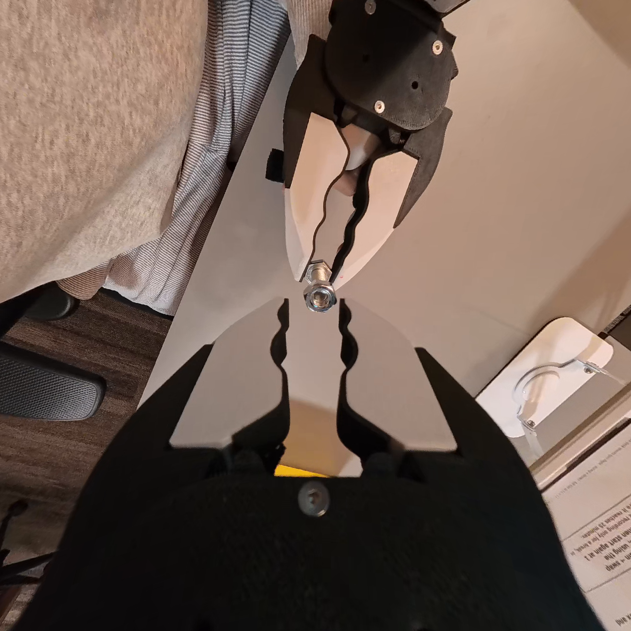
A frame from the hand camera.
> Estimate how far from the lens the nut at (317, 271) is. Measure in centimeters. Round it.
17cm
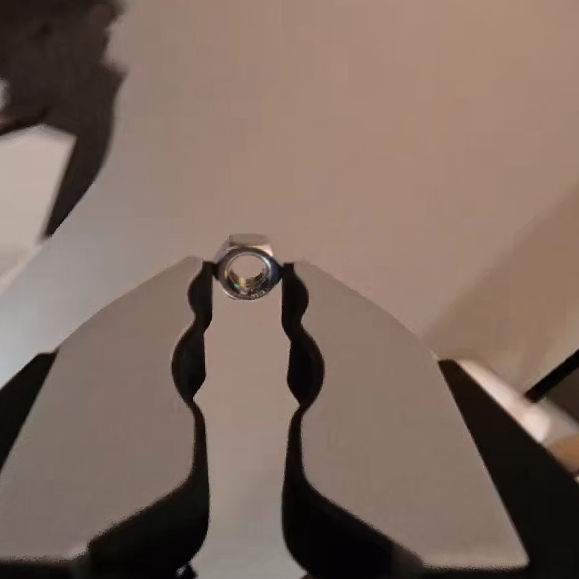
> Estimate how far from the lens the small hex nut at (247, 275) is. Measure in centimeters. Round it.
15cm
